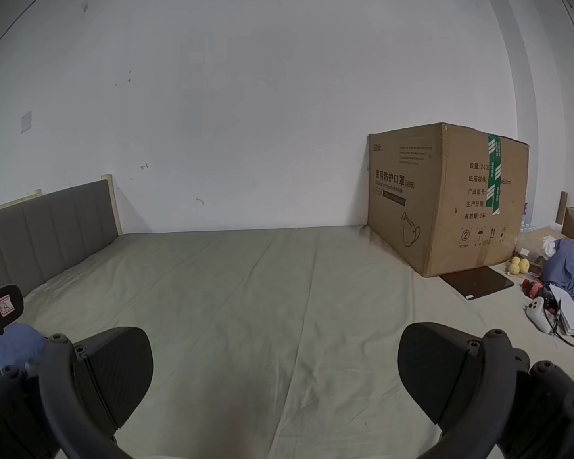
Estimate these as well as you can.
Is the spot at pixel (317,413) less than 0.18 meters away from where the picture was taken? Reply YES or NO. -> NO.
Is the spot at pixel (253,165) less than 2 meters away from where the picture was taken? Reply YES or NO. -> YES.
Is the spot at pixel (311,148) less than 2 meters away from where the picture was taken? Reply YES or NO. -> YES.
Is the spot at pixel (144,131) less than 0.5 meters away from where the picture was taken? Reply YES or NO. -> NO.
